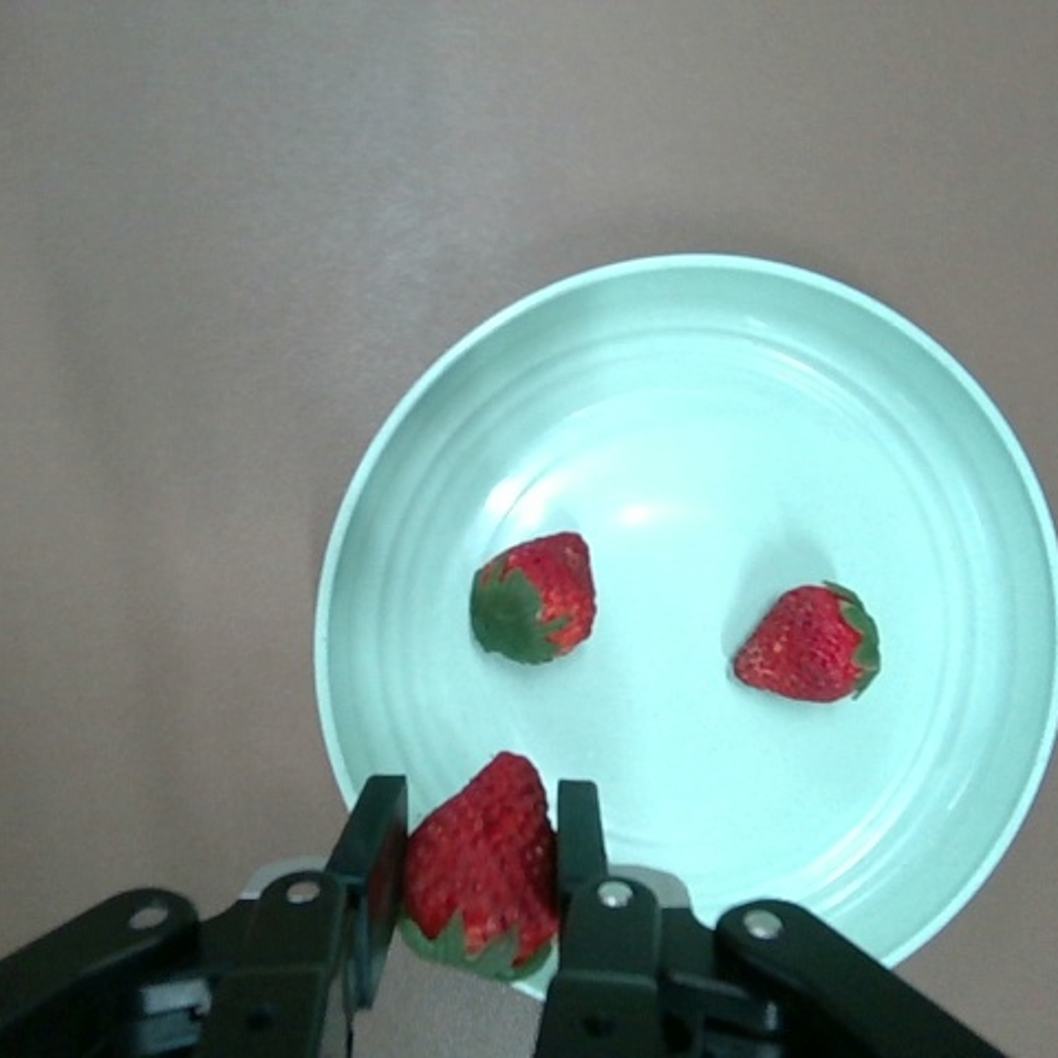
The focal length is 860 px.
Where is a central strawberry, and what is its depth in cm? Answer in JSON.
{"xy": [479, 860], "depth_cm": 14.2}
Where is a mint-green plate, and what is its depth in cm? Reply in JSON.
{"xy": [743, 428], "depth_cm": 24.1}
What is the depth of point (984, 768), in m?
0.24
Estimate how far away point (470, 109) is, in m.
0.24
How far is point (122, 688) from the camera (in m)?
0.23
